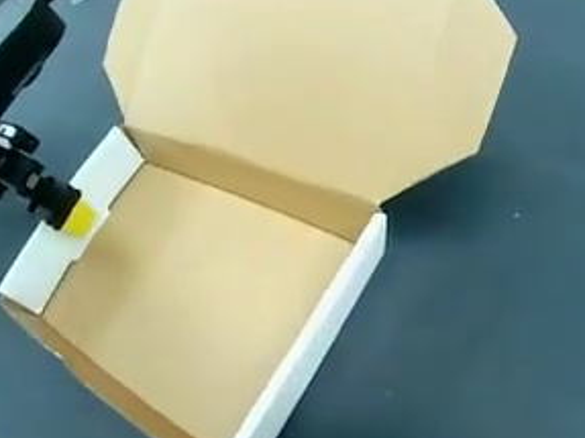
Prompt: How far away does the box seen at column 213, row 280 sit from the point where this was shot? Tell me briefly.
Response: Roughly 244 millimetres from the viewpoint.

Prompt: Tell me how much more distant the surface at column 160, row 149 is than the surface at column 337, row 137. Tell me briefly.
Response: Something like 78 millimetres.

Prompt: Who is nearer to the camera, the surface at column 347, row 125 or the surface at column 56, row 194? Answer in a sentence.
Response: The surface at column 347, row 125 is the nearer one.

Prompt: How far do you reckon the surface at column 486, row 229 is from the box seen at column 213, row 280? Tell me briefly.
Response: About 162 millimetres apart.

